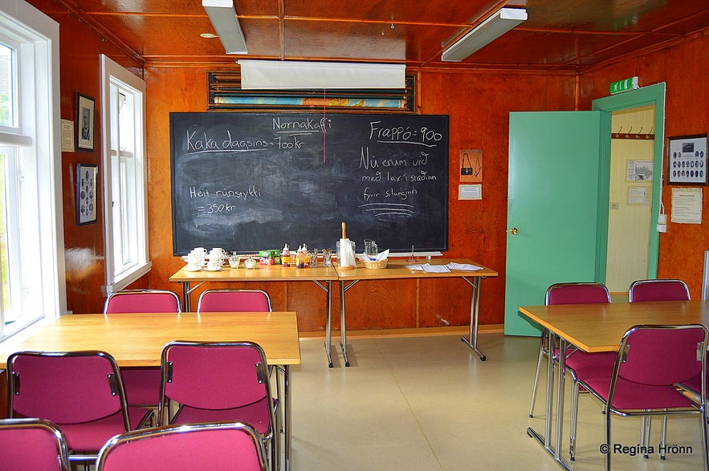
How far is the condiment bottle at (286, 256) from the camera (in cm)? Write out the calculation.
Edges: (286, 243), (286, 266)
Physical size: about 20.6 cm
Apparent size = 266 - 243 = 23 px
Focal length: about 570 px
Distance from the camera = focal length * physical size / apparent size = 570 * 20.6 / 23 = 510.5 cm
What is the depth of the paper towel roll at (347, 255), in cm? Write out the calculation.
Edges: (345, 238), (348, 268)
Physical size: about 26.4 cm
Apparent size = sqrt((348 - 345)^2 + (268 - 238)^2) = 30 px
Distance from the camera = focal length * physical size / apparent size = 570 * 26.4 / 30 = 501.6 cm
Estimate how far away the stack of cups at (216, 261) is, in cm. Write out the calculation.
Edges: (215, 247), (215, 271)
Physical size: about 20.2 cm
Apparent size = 271 - 247 = 24 px
Distance from the camera = focal length * physical size / apparent size = 570 * 20.2 / 24 = 479.8 cm
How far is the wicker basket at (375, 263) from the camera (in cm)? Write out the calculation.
Edges: (359, 260), (387, 260)
Physical size: about 24.5 cm
Apparent size = 387 - 359 = 28 px
Distance from the camera = focal length * physical size / apparent size = 570 * 24.5 / 28 = 498.8 cm
